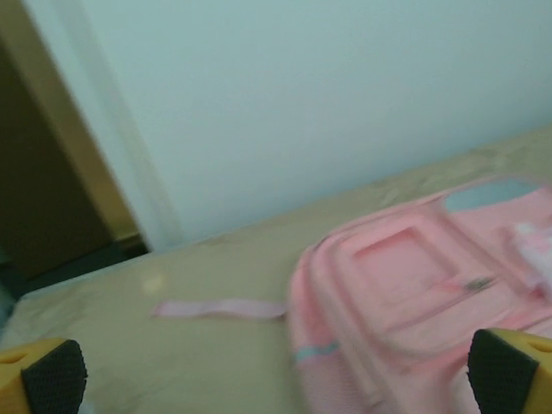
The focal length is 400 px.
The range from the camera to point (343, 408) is 0.276 m.
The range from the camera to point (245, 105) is 0.596 m.
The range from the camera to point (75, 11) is 0.491 m.
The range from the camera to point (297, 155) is 0.651 m.
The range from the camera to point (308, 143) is 0.644 m.
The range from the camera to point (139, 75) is 0.553 m.
